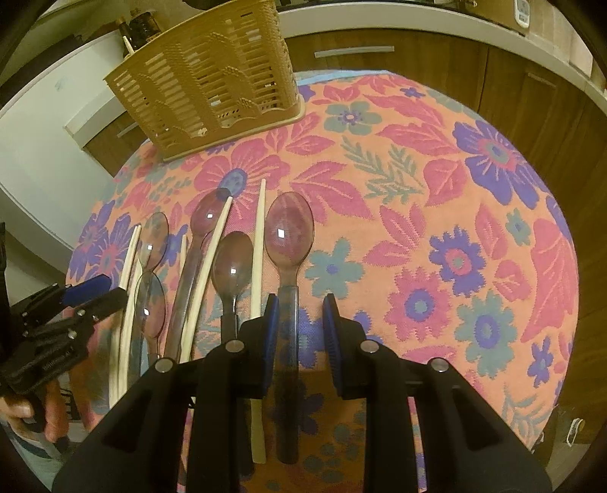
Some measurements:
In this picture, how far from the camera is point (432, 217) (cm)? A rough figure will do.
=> 14 centimetres.
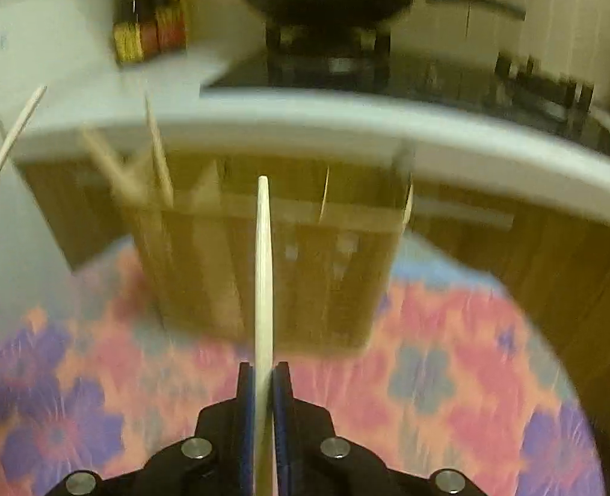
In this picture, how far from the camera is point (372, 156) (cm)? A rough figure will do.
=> 39 centimetres.
